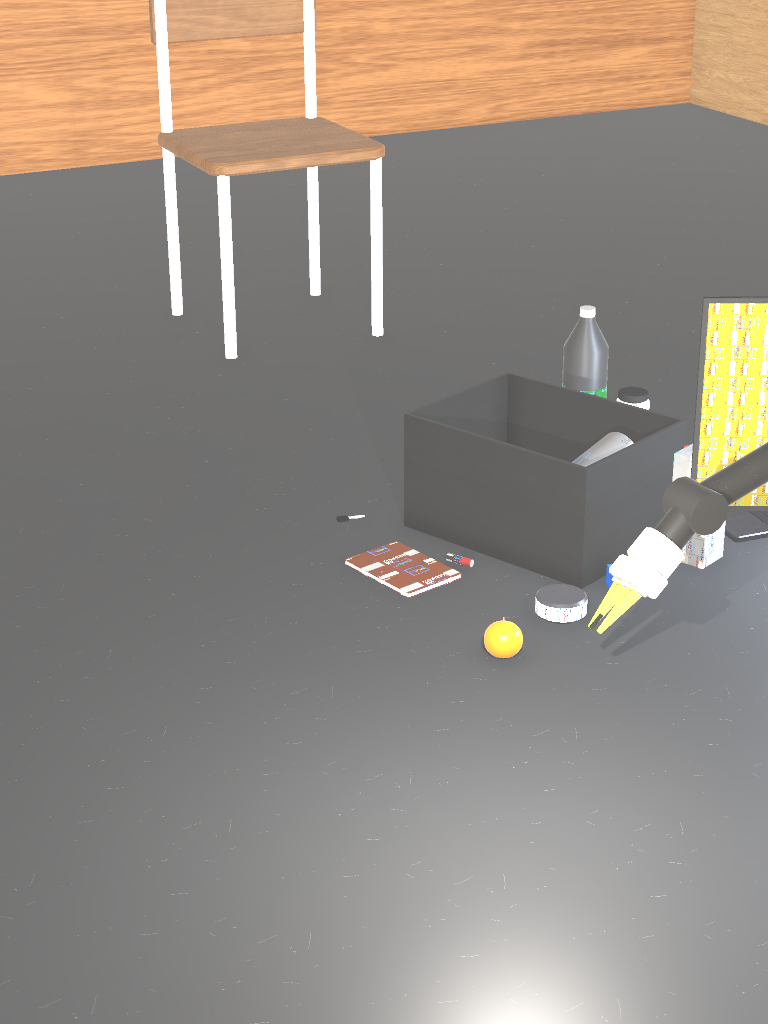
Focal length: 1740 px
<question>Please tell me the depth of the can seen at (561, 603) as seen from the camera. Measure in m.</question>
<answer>2.83 meters</answer>
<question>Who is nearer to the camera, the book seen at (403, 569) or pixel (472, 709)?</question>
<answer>pixel (472, 709)</answer>
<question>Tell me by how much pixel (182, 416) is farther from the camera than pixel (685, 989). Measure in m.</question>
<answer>1.72 meters</answer>
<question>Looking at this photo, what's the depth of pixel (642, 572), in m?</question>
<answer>2.56 meters</answer>
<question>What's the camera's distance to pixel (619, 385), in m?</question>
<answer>3.89 meters</answer>
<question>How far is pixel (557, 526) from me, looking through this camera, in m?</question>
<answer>2.94 meters</answer>
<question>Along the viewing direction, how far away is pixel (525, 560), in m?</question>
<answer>3.02 meters</answer>
